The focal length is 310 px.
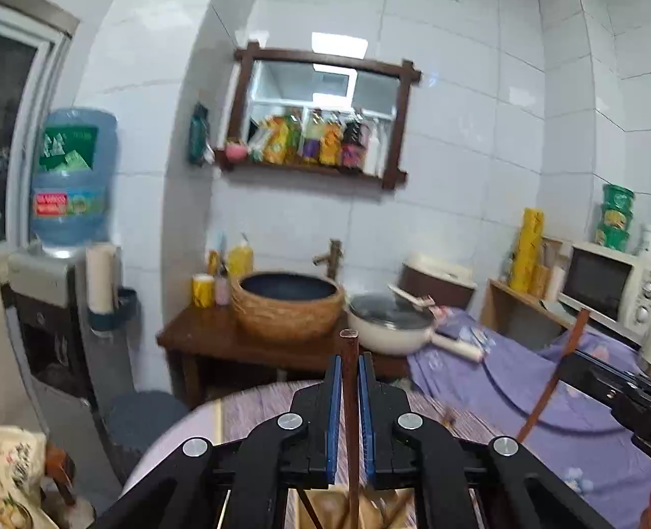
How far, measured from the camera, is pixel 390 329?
86.0cm

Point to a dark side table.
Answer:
(211, 336)

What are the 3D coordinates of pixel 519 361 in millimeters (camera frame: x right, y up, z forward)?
(607, -300, 795)

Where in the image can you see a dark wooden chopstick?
(349, 427)

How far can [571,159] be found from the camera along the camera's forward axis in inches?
38.33

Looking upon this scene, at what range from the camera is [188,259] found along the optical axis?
1.08 metres

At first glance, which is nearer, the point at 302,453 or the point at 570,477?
the point at 302,453

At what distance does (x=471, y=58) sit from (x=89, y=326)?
180.6 centimetres

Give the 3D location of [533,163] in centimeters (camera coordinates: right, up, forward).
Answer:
(99.3, 51.3, 119.8)

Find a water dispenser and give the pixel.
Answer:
(50, 296)

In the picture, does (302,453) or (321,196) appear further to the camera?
(321,196)

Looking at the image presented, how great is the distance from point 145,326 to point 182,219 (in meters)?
0.39

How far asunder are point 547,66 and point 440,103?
0.74 m

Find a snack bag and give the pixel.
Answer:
(9, 487)

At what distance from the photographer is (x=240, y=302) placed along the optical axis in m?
0.91

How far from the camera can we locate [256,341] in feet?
3.03

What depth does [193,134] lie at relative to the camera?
0.89 m

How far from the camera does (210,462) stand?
2.52 inches

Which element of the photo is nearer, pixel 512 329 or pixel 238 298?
pixel 238 298

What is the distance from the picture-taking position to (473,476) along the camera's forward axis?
0.06 meters

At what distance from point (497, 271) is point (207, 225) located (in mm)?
1333

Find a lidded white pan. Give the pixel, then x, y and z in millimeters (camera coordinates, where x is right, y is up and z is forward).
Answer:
(392, 321), at (196, -167, 887)

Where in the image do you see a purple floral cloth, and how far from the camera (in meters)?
[527,381], 0.736 meters
